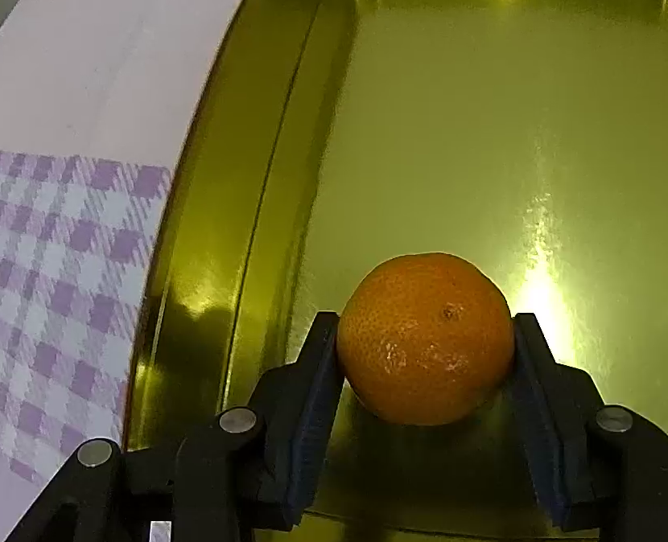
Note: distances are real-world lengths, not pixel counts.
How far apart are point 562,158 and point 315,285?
8.8 cm

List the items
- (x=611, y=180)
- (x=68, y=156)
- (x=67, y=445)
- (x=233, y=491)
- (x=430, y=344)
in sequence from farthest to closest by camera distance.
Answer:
(x=68, y=156), (x=67, y=445), (x=611, y=180), (x=430, y=344), (x=233, y=491)

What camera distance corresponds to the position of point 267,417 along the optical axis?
0.286 ft

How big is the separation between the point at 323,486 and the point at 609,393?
0.085m

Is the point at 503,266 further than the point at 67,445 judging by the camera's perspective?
No

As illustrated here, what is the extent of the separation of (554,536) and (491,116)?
0.437ft

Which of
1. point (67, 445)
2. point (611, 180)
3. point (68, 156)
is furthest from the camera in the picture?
point (68, 156)

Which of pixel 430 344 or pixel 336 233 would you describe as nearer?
pixel 430 344

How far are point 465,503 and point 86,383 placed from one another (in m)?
0.135

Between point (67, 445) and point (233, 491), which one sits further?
point (67, 445)

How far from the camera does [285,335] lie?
0.493 feet

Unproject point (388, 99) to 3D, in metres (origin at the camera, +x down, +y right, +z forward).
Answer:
(-0.059, 0.018, 0.164)

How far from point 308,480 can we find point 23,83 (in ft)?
0.902

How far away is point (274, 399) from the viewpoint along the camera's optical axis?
92 mm

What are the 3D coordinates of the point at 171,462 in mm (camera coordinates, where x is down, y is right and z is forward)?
(35, -30, 82)

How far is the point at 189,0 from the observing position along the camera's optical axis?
0.700 ft

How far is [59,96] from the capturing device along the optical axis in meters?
0.219

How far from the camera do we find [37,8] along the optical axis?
0.264 meters

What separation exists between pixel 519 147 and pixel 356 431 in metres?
0.101

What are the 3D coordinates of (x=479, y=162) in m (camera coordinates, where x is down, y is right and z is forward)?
(-0.034, 0.046, 0.150)

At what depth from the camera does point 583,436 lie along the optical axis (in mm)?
72

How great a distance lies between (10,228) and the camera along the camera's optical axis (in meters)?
0.202

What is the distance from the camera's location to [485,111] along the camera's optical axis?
0.154m
